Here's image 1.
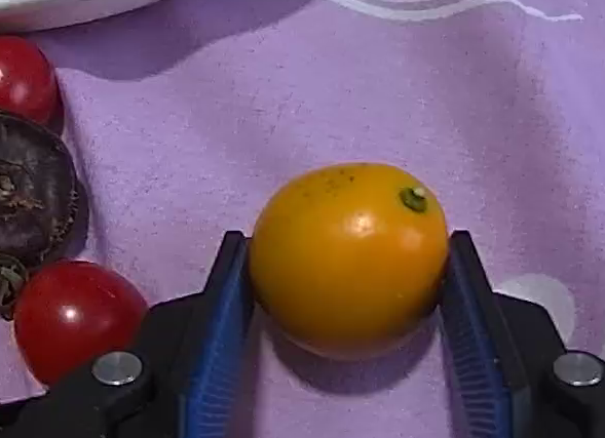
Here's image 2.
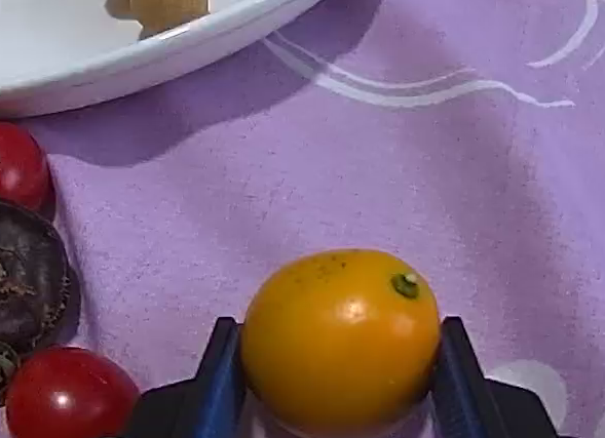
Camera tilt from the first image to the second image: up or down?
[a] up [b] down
a
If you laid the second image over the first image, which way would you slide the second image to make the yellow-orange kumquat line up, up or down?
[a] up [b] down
a
